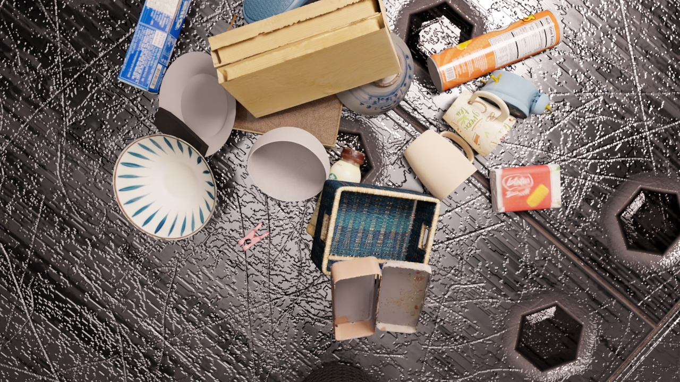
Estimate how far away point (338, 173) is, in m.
0.805
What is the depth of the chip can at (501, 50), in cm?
81.1
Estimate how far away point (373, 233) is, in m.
0.763
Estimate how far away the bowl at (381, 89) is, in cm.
80.0
